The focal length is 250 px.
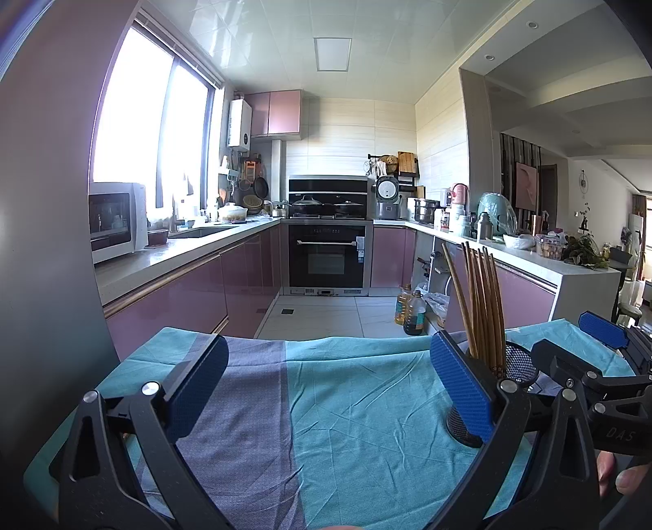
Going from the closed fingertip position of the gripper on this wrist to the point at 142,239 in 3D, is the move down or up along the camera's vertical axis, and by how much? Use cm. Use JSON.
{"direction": "up", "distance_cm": 12.3}

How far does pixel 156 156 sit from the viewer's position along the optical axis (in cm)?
130.5

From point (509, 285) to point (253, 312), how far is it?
1.488 meters

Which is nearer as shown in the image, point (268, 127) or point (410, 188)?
point (268, 127)

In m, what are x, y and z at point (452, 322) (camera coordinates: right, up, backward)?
(0.774, -0.364, -1.397)

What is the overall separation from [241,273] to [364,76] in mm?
2168

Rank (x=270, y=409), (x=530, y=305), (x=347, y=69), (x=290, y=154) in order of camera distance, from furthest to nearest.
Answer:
(x=290, y=154), (x=347, y=69), (x=530, y=305), (x=270, y=409)

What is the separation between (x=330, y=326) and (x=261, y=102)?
2.448 metres

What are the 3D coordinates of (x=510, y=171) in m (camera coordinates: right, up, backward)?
(2.622, 1.335, -2.721)

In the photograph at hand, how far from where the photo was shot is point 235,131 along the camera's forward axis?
210.6 centimetres

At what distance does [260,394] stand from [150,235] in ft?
3.036

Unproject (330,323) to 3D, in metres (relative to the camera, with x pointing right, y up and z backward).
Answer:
(0.017, -0.480, -1.997)

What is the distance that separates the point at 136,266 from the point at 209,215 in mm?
1647

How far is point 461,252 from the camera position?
50.70 inches

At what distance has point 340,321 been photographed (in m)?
2.036

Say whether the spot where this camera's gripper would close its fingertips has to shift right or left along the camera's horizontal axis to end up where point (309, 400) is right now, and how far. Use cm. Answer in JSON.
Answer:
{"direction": "left", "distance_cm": 2.3}

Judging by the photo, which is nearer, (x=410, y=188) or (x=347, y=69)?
(x=347, y=69)

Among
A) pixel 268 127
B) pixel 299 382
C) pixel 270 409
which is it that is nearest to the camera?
pixel 270 409

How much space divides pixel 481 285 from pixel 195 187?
7.556ft

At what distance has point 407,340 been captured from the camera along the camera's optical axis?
40.1cm

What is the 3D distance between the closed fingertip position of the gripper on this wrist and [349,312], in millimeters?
2126

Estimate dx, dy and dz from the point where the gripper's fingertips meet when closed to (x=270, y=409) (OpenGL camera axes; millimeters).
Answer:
(-68, -138, -125)

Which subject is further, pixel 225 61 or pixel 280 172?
pixel 280 172

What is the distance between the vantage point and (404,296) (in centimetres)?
193.1

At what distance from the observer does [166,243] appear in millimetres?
927

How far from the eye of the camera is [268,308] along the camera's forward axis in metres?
2.048

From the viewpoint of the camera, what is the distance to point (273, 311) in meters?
2.175
